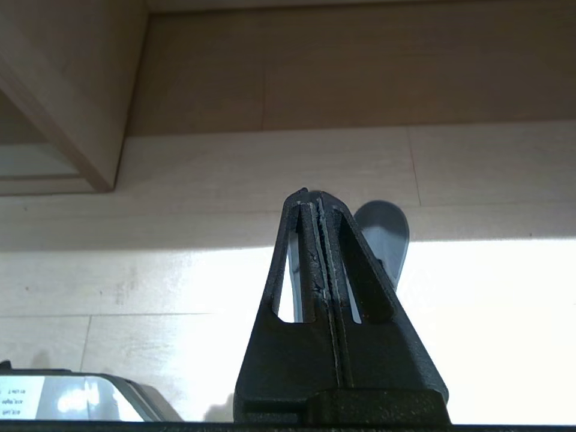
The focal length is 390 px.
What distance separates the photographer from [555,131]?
79.9cm

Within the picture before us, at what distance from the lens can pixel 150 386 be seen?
62.9 centimetres

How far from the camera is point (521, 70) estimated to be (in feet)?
2.847

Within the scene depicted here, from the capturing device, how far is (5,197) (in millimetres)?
792

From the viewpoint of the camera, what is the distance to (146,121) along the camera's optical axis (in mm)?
855

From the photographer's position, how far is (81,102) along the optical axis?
0.668 metres

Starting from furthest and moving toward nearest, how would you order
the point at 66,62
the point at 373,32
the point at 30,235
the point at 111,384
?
the point at 373,32 → the point at 30,235 → the point at 66,62 → the point at 111,384

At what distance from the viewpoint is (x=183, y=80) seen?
2.947 ft

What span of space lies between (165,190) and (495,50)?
31.76 inches

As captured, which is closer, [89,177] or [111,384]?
[111,384]

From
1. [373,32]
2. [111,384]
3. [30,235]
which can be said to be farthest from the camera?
[373,32]

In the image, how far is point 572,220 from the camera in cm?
71.9

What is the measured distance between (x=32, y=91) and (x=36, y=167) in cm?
24.0

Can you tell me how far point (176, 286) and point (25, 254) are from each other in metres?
0.311

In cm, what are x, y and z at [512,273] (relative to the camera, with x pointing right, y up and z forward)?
(39.8, -10.1, 68.4)

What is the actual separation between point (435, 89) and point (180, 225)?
62.3 cm

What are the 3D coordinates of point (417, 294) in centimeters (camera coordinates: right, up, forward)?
(22.6, -13.7, 67.7)

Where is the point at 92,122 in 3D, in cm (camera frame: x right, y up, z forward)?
(-35.8, 17.2, 70.4)

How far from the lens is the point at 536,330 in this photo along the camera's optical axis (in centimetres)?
64.2

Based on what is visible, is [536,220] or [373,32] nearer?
[536,220]

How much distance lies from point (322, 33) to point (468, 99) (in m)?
0.375

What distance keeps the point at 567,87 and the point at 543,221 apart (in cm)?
34.5
